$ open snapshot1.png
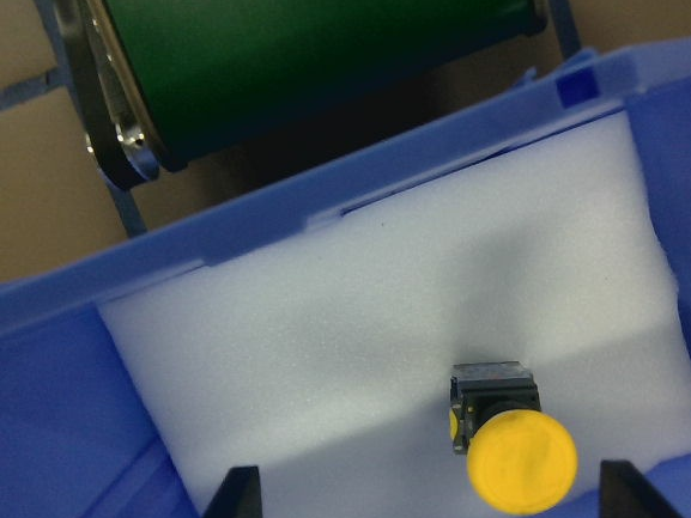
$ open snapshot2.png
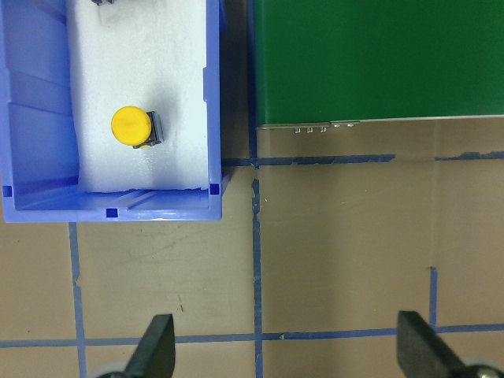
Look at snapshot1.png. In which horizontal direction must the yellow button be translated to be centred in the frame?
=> left
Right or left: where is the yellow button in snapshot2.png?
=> left
